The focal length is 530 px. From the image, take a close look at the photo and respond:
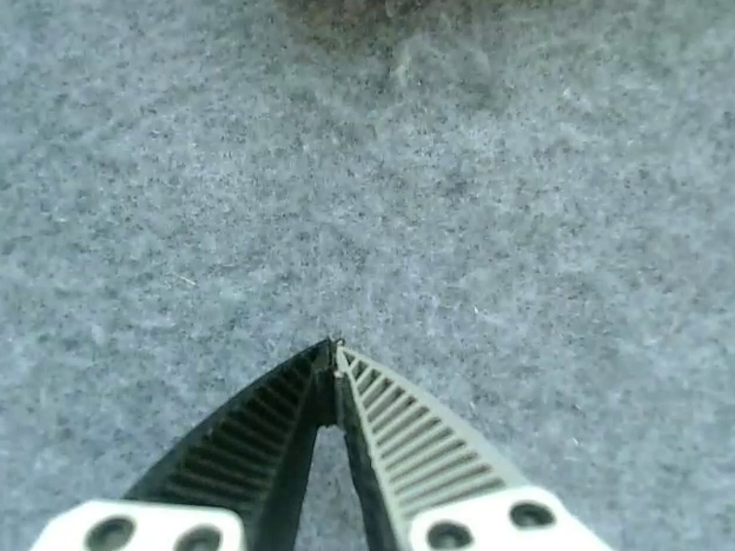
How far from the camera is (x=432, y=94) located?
0.470 feet

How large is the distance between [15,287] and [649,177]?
0.560ft

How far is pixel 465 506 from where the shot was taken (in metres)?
0.076

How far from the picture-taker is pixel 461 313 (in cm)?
13.8

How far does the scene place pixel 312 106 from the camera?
0.473 feet

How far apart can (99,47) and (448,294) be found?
0.119 meters

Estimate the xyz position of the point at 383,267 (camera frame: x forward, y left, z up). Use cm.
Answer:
(14.0, -0.4, 0.2)

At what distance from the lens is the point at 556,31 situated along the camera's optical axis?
143mm

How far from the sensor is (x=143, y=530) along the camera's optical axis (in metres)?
0.071

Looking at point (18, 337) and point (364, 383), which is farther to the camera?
point (18, 337)

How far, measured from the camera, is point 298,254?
0.462 feet

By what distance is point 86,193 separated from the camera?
0.475 feet

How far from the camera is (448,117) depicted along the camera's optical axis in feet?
0.467

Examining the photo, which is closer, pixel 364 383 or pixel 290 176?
pixel 364 383

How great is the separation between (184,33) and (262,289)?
0.075m

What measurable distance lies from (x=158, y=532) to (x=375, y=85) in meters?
0.117

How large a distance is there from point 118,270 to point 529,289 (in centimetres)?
10.9

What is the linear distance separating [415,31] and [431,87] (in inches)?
0.65

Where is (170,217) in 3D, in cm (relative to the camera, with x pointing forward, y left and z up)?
(14.3, 5.3, 1.6)

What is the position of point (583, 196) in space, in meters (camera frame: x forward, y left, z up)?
(0.139, -0.056, 0.021)
